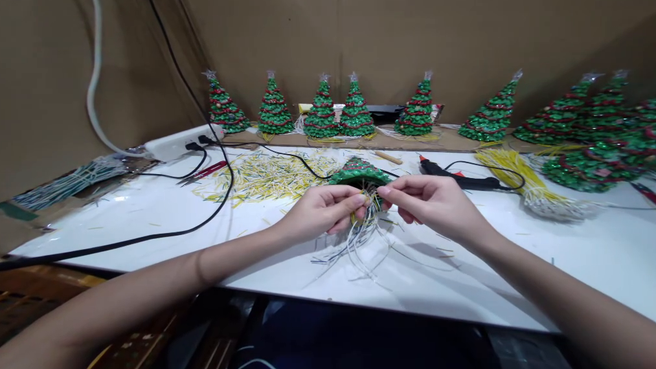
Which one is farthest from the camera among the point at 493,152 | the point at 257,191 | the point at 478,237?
the point at 493,152

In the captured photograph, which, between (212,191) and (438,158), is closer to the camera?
(212,191)

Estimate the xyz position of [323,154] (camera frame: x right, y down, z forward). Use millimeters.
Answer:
(-11, -94, 476)

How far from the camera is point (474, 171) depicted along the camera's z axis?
40.9 cm

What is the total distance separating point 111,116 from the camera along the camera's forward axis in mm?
351

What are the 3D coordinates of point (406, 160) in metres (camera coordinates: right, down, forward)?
(0.177, -0.073, 0.452)

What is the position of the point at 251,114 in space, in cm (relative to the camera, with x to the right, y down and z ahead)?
(-23.9, -28.9, 60.4)

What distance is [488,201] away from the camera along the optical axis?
0.346m

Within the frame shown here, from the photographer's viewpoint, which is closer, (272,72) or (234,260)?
(234,260)

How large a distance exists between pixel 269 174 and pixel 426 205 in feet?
0.977

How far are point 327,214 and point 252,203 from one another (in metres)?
0.178

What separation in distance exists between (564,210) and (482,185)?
0.341ft

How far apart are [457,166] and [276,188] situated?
1.217 ft

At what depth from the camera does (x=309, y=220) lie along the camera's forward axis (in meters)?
0.220

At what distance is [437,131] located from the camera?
54.2 cm

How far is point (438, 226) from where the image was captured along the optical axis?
192 millimetres

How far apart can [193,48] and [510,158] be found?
80.2 centimetres

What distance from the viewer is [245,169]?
0.430m

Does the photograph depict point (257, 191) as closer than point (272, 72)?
Yes

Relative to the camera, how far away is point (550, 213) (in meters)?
0.293

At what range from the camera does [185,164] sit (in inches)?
18.03

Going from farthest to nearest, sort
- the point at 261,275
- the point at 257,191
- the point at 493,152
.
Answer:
the point at 493,152
the point at 257,191
the point at 261,275

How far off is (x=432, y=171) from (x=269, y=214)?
0.310 m
